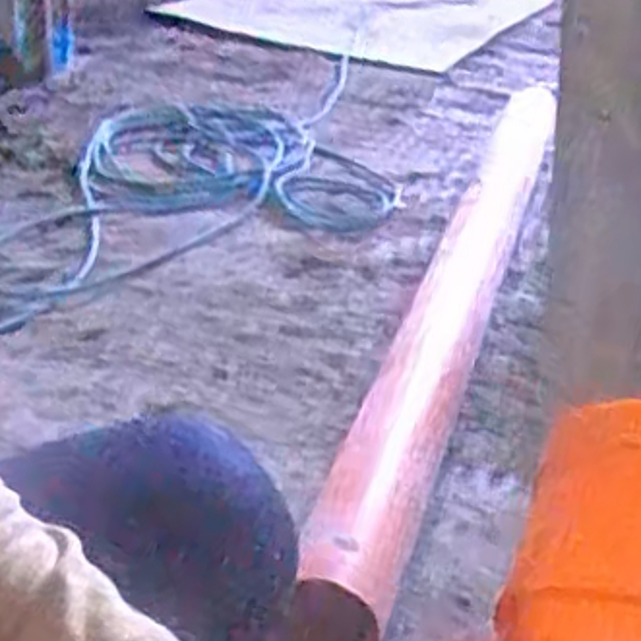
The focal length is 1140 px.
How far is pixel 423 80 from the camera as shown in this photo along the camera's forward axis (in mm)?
2348

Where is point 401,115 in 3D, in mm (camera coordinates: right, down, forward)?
(151, -382, 2107)

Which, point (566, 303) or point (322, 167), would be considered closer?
point (566, 303)

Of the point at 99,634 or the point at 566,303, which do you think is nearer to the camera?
the point at 99,634

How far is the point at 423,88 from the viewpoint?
2.315m

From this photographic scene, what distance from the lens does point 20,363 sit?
1.297 meters

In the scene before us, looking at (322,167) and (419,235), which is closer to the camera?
(419,235)

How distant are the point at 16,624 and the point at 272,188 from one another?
146.1 cm

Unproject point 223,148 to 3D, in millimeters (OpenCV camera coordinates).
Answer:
(-161, -286, 1887)

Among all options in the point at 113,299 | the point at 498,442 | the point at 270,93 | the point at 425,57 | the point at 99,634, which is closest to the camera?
the point at 99,634

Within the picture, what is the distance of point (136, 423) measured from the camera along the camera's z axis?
1.257 m

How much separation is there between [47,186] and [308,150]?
436 millimetres

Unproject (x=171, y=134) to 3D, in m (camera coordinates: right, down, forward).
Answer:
(-0.264, -0.329, 2.013)

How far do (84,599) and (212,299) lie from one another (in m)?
1.037

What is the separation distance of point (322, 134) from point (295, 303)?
2.307 ft

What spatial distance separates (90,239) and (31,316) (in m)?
0.267

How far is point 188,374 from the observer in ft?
4.172

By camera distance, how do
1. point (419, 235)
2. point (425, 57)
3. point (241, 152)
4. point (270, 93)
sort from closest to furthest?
point (419, 235) < point (241, 152) < point (270, 93) < point (425, 57)

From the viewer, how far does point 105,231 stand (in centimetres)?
159.0

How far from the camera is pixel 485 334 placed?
1.317 m

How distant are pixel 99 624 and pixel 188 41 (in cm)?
234.9

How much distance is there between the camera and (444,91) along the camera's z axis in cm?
229.2

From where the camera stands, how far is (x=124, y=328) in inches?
52.88
